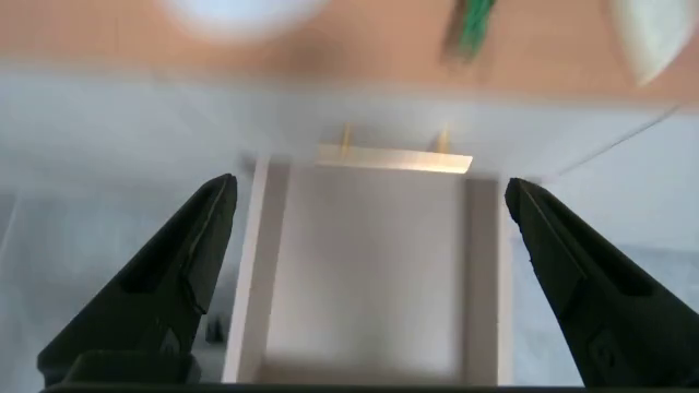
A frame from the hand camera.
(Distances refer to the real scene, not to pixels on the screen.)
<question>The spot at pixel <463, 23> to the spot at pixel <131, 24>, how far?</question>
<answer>Between the spot at pixel <463, 23> and the spot at pixel <131, 24>, the distance is 24.8 cm.</answer>
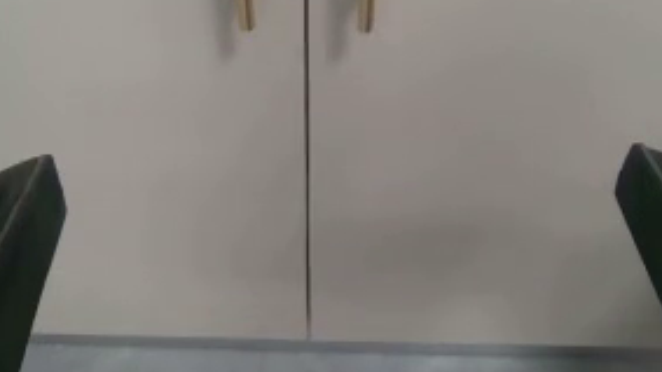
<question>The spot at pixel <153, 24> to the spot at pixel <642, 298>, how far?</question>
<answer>Between the spot at pixel <153, 24> and the spot at pixel <642, 298>, the distance is 57.2 cm.</answer>
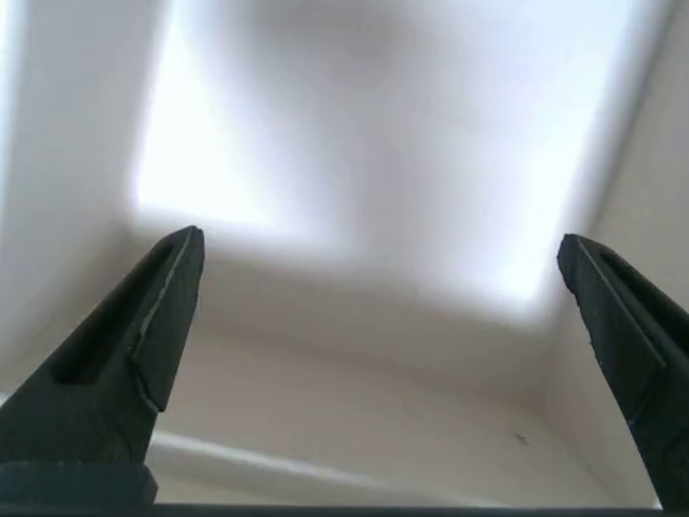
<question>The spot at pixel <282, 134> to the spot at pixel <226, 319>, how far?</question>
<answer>Between the spot at pixel <282, 134> and the spot at pixel <226, 319>, the distance is 13.7 cm.</answer>
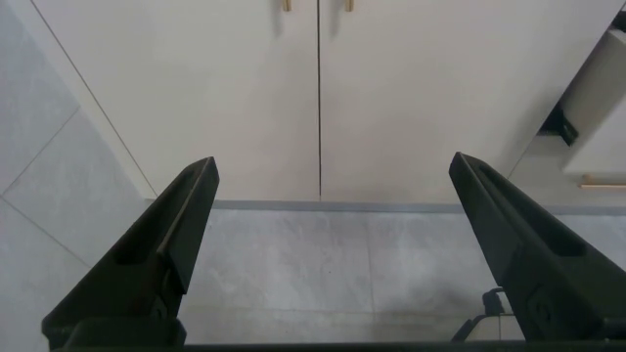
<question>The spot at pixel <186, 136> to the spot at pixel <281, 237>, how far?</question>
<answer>Between the spot at pixel <186, 136> and the spot at pixel <281, 237>, the distance is 33.6 cm.</answer>
